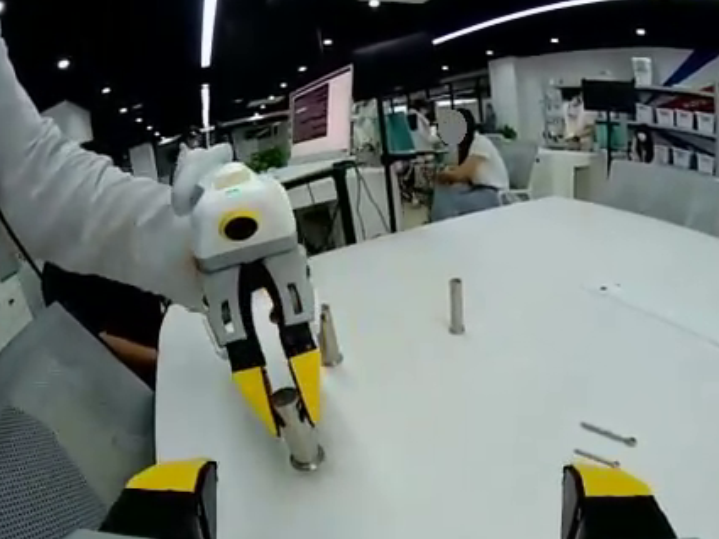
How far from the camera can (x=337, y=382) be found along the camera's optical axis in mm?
337

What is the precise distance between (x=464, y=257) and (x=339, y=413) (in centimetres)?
40.5

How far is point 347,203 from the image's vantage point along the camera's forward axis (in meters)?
1.079

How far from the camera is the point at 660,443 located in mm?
180

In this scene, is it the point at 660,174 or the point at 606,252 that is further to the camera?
the point at 660,174

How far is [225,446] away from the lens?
268 millimetres

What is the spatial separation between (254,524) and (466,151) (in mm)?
2236

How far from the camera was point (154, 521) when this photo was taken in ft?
0.273

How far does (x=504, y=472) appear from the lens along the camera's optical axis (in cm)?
20.5

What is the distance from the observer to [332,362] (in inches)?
14.34

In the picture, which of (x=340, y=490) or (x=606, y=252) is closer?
(x=340, y=490)

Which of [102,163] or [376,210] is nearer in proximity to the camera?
[102,163]

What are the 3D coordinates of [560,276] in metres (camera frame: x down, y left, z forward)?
(0.003, -0.307, 0.489)

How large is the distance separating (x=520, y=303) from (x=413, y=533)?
0.332 metres

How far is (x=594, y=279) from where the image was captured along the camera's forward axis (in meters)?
0.463

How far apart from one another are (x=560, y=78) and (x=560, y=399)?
6.101 meters

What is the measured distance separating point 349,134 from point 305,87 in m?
0.292

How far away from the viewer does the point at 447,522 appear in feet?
0.582

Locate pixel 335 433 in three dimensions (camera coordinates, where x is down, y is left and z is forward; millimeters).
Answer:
(134, 20, 272)

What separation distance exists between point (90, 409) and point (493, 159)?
243.4cm

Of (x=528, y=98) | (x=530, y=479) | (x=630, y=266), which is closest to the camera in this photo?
(x=530, y=479)

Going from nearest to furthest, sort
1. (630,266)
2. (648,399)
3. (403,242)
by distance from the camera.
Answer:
(648,399) < (630,266) < (403,242)

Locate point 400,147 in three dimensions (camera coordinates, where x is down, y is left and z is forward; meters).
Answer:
(-0.698, -0.224, 1.952)
